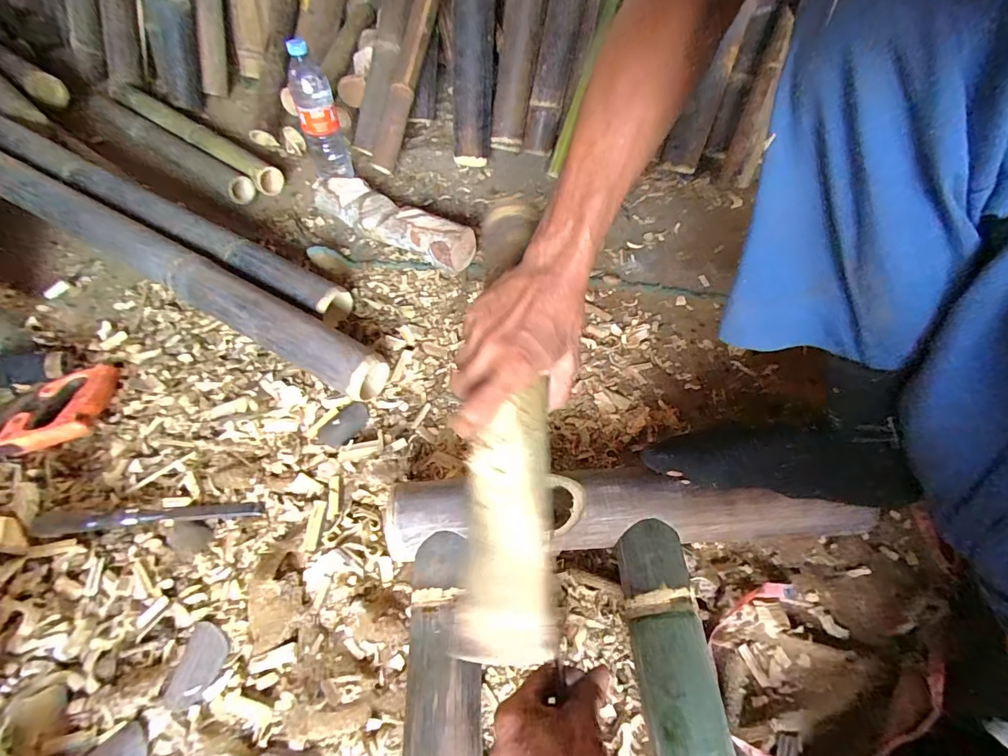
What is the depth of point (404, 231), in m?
0.75
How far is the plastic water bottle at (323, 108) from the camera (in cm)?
84.1
